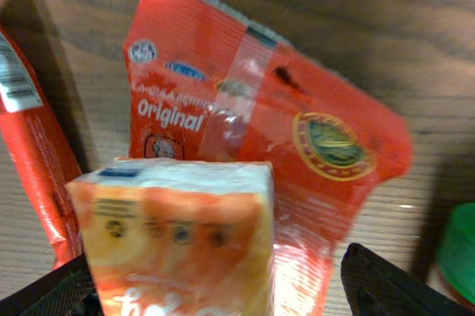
Could you tell me how far to the left or right the packet at column 42, row 154 is from the fingers?
Answer: 68 mm to the left
How far forward of the tool tip is the packet at column 42, row 154, along the tool axis?
Answer: 26 mm
